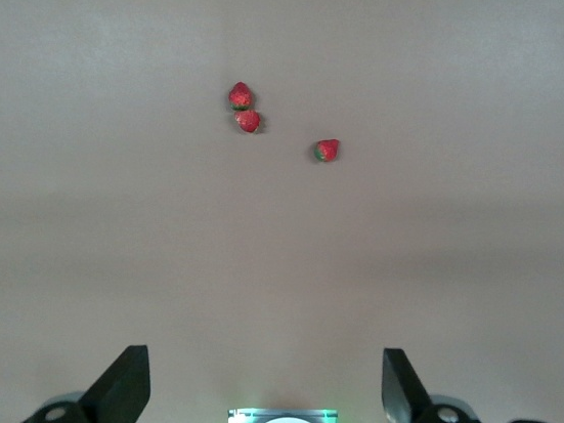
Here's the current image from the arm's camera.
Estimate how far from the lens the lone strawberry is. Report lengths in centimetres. ~56.0 cm.
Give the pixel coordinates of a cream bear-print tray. Cream bear-print tray not visible.
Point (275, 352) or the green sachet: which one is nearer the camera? Green sachet not found.
